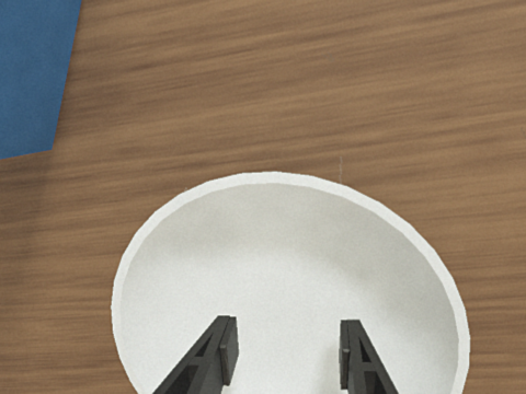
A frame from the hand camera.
In the tool frame, the up-or-down offset from the tool line to the bowl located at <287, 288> is 0.4 inches up.
In the tool frame, the up-or-down offset from the tool line to pixel <187, 73> is 3.3 inches up.
In the tool frame, the up-or-down offset from the tool line to pixel <20, 135> is 2.5 inches up.
In the tool frame, the up-or-down offset from the tool line to pixel <118, 176> is 1.8 inches up.
